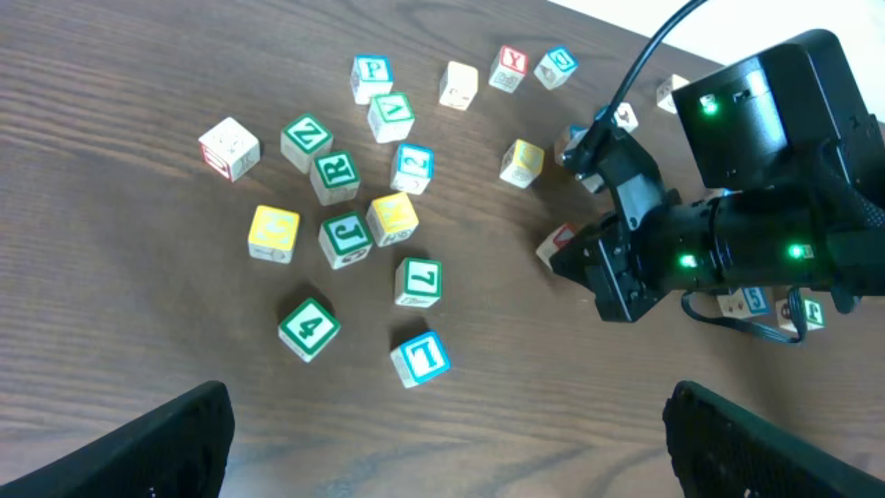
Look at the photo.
Sweeping across the picture rightward, which of the blue-faced cube near (412,159) or the block near (228,144) gets touched first? -> the block
If the block near (228,144) is to end up where the blue-faced cube near (412,159) is now, must it go left or right in the camera view? -> right
